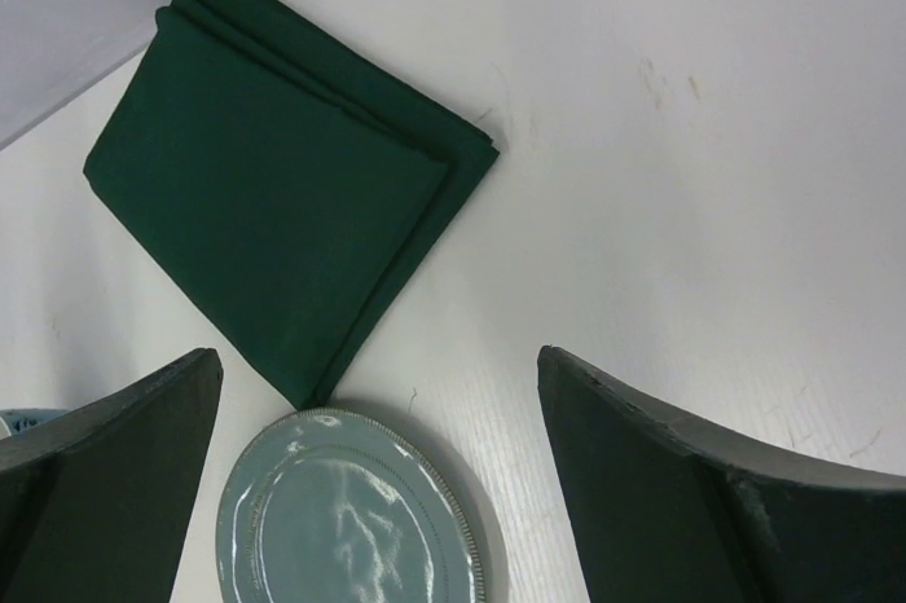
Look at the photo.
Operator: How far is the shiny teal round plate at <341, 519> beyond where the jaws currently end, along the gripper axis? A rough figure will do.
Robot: The shiny teal round plate at <341, 519> is 0.05 m ahead.
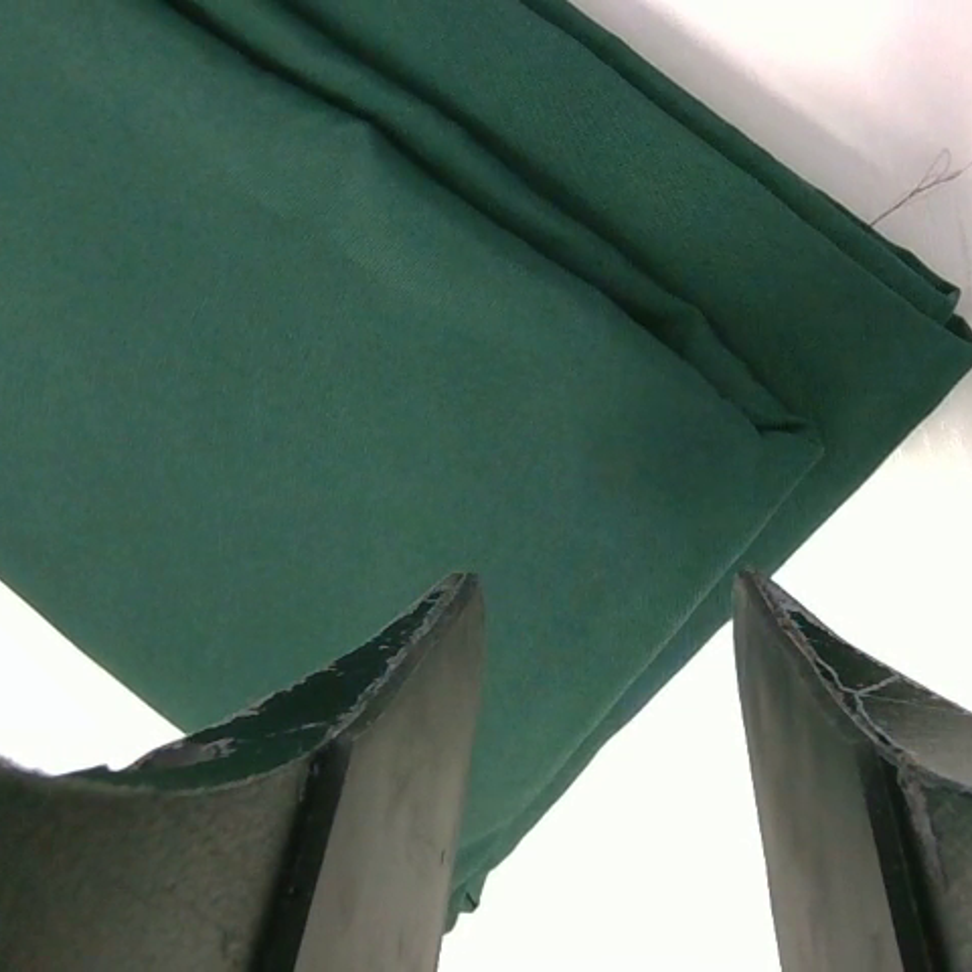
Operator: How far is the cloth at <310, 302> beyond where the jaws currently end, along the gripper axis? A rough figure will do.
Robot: The cloth at <310, 302> is 0.08 m ahead.
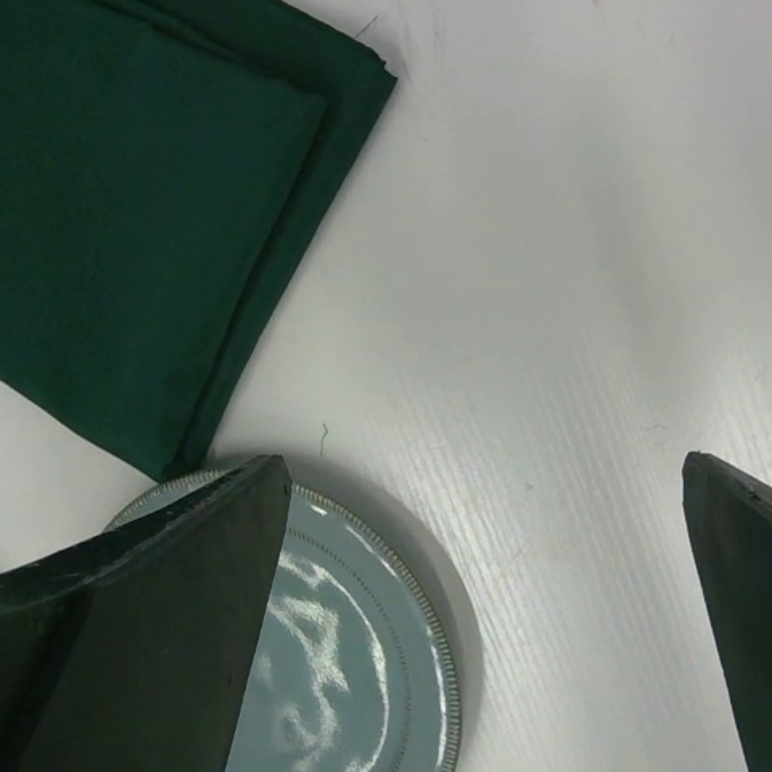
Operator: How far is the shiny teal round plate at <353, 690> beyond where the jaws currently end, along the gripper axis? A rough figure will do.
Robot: The shiny teal round plate at <353, 690> is 0.02 m ahead.
